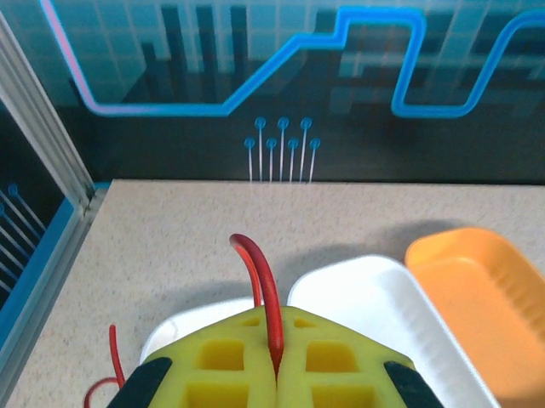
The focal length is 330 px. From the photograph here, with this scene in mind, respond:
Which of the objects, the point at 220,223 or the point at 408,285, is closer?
the point at 408,285

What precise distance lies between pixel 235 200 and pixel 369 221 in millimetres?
232

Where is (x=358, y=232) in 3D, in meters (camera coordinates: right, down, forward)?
(0.140, 0.047, 0.541)

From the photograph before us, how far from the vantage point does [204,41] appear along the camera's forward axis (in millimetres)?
440

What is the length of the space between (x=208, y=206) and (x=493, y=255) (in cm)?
44.5

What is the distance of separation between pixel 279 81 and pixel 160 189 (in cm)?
28.9

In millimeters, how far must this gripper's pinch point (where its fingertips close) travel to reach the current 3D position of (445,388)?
383

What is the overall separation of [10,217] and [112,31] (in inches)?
11.85

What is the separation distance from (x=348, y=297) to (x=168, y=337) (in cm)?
23.9

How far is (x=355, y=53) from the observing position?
452 millimetres

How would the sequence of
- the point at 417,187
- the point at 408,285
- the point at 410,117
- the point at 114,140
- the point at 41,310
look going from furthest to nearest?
the point at 417,187, the point at 114,140, the point at 410,117, the point at 41,310, the point at 408,285

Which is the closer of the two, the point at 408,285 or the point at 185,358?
the point at 185,358

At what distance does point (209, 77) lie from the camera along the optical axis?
477 mm

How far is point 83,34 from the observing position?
1.419ft

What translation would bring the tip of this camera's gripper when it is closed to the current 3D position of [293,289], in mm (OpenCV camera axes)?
(24, 70, 307)

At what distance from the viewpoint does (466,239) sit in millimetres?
473

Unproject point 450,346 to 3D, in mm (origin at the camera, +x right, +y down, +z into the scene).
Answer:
(194, 156, 359)

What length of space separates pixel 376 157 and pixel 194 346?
563mm

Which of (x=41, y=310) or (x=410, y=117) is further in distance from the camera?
(x=410, y=117)

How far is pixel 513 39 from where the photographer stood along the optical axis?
17.24 inches

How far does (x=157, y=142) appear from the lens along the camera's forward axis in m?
0.560

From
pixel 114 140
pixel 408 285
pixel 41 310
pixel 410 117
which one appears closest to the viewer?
pixel 408 285

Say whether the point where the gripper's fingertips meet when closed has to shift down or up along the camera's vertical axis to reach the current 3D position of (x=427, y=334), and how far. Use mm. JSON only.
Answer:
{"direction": "down", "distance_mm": 122}

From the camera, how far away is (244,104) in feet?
1.669

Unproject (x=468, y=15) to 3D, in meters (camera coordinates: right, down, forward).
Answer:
(0.250, -0.239, 0.417)

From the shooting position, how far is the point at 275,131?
0.543 metres

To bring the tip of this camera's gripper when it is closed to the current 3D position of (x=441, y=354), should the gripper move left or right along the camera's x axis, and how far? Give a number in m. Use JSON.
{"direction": "right", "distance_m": 0.191}
